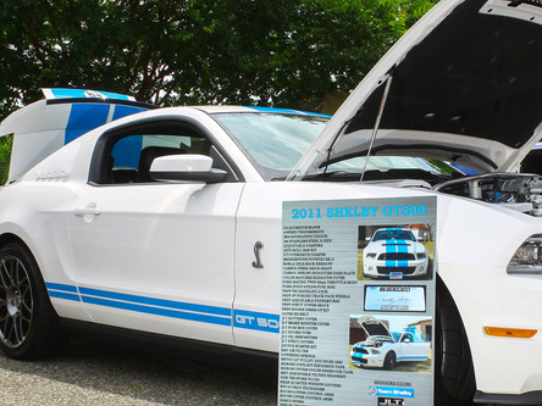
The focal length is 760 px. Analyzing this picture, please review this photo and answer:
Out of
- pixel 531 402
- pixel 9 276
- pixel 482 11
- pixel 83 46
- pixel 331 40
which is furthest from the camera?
pixel 331 40

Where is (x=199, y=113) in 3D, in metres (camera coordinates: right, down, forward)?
(-0.40, -0.50, 4.29)

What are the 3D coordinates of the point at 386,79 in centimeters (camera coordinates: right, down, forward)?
(55, -59, 360)

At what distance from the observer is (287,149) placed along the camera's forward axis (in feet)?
13.5

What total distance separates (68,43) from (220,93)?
7.57 ft

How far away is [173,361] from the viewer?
5.08 m

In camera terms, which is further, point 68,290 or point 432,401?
point 68,290

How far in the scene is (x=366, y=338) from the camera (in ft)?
10.1

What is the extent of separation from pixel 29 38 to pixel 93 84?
3.74 feet

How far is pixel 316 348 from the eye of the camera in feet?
10.6

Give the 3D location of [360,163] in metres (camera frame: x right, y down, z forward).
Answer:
(0.49, -0.21, 4.18)

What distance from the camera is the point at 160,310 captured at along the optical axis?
13.4ft

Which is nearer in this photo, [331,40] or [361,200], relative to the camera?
[361,200]

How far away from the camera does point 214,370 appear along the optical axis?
478 centimetres

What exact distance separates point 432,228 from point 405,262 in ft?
0.57

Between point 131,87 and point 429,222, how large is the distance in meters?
7.86

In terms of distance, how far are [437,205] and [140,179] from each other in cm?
245

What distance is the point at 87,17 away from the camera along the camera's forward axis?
8.51m

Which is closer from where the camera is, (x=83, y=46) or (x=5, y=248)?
(x=5, y=248)

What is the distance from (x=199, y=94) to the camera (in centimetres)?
1055

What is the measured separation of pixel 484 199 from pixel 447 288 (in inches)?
40.1

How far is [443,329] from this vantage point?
3106 mm

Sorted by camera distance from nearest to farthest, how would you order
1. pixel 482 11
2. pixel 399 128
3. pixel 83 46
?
pixel 482 11, pixel 399 128, pixel 83 46
